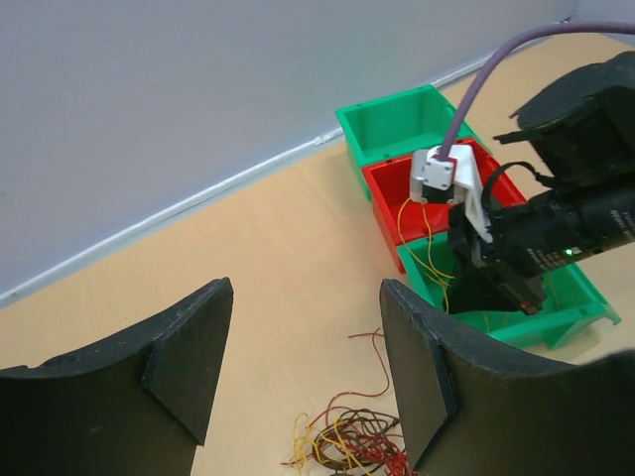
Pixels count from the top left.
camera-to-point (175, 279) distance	50.0 cm
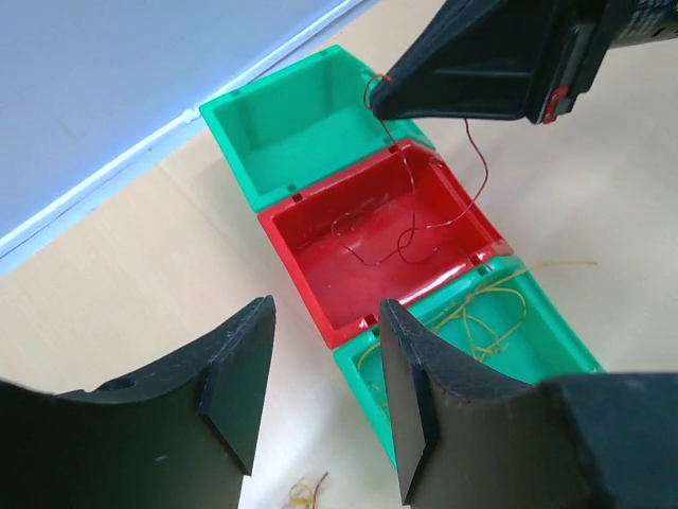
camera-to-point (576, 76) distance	19.9 cm
